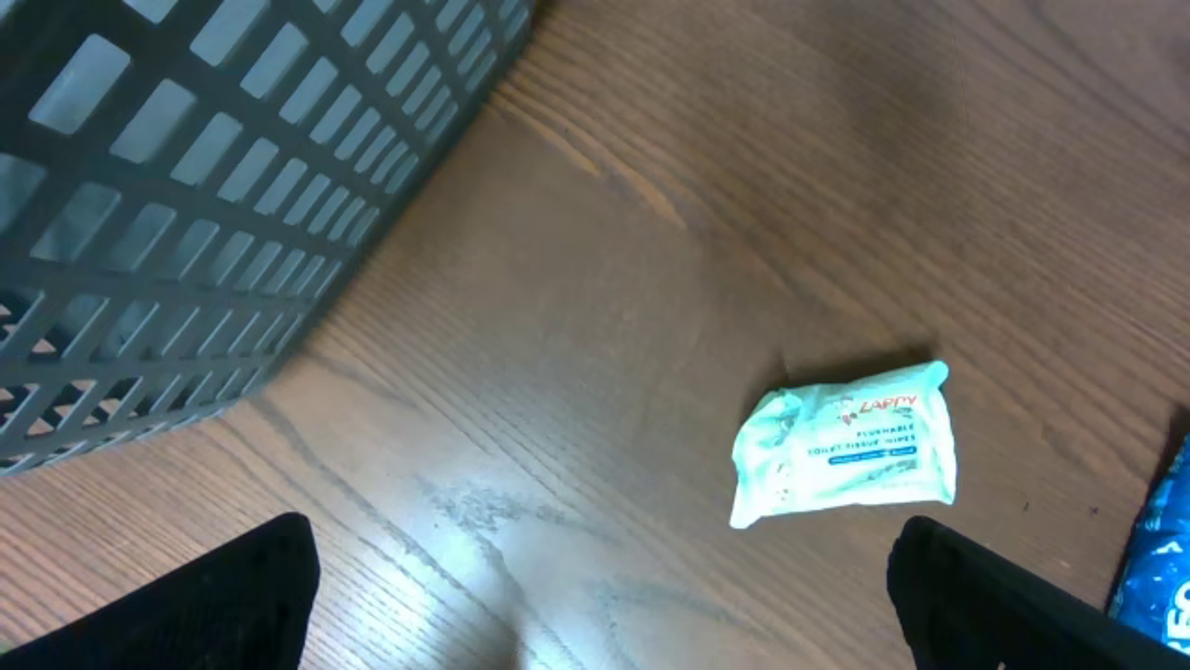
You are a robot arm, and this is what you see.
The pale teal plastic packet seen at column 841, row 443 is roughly 65 millimeters across.
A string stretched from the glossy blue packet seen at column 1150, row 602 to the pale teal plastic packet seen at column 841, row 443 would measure 201 millimeters.
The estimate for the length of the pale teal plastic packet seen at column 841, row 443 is 120 millimeters.
